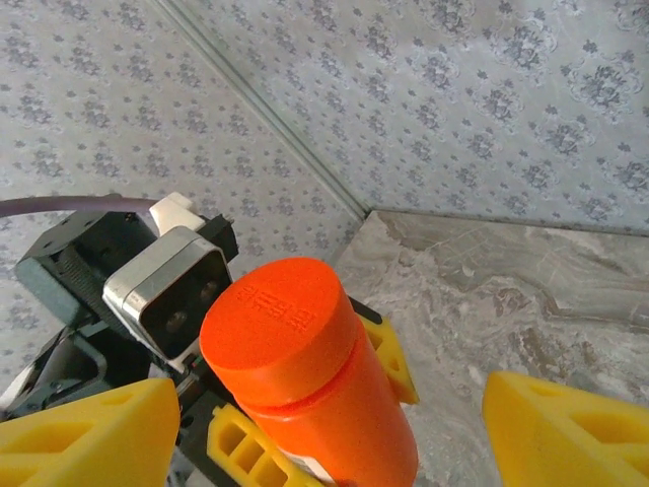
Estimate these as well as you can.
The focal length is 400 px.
How far is it from point (456,288) over to point (250,100) in cm? Just the number.
55.3
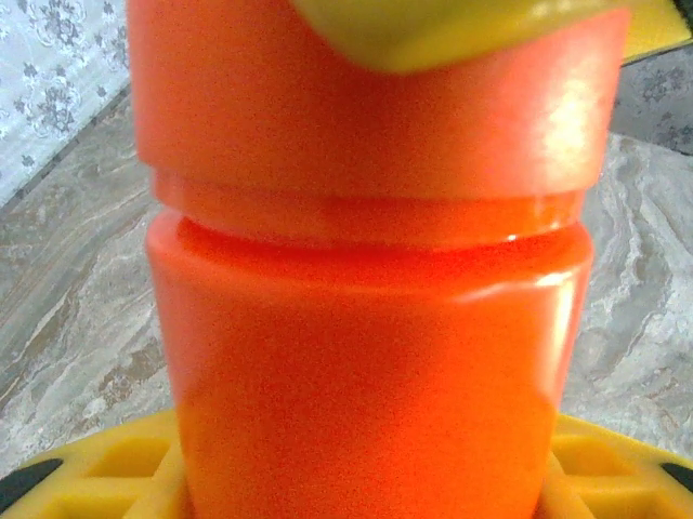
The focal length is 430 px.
How far is it from point (675,202) over to point (91,391) in cm? Just the number.
60.1
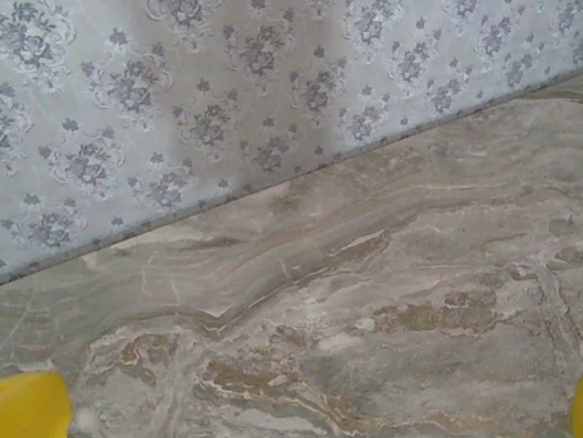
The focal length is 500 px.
How far is it from point (533,283) over to point (547,131) in cm? Just the number.
23.3
